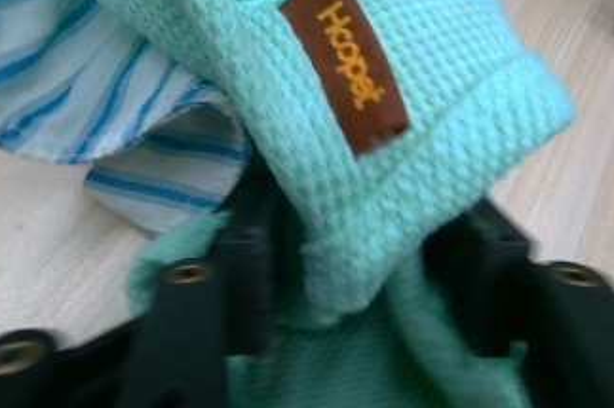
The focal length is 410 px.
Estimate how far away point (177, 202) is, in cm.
8.9
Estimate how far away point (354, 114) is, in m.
0.072
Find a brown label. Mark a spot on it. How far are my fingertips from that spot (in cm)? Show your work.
Where the fingertips would meet: pixel (354, 207), depth ≈ 11.4 cm
Brown label: pixel (324, 14), depth ≈ 7.2 cm
Forward = object depth - fingertip depth = 7.2 - 11.4 = -4.2 cm
Right of the fingertips ≈ -0.9 cm
Down from the fingertips ≈ -3.7 cm
Total distance = √(forward² + right² + down²) = √((-4.2)² + (-0.9)² + (-3.7)²) = 5.7 cm
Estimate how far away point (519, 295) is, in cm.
7.2
